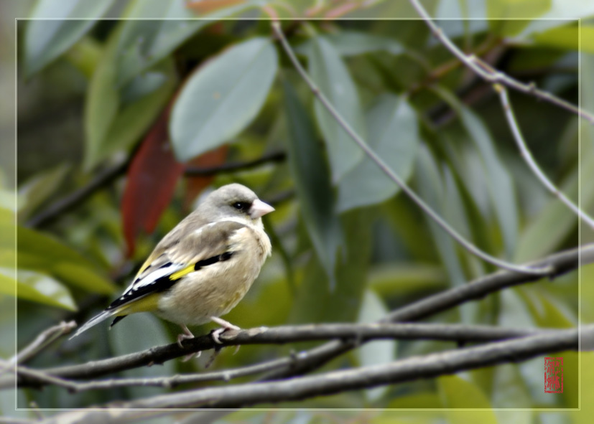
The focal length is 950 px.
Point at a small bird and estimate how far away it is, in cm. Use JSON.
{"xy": [200, 264], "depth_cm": 46.7}
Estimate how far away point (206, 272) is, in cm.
46.6
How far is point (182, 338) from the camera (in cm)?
43.7
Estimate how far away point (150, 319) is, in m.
0.456
